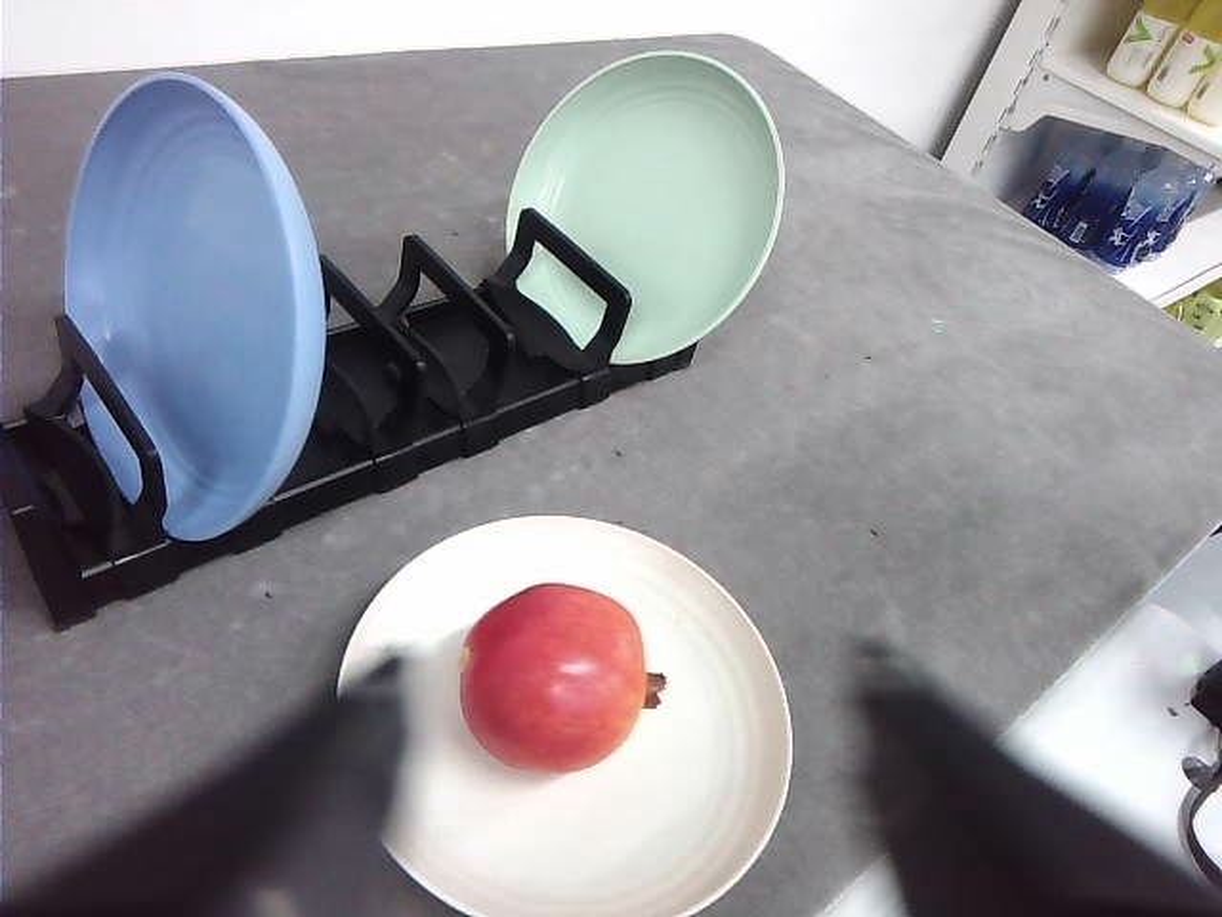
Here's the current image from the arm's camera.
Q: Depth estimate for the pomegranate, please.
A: 0.343 metres.
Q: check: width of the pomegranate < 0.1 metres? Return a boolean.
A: True
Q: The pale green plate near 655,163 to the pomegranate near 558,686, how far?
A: 0.380 metres.
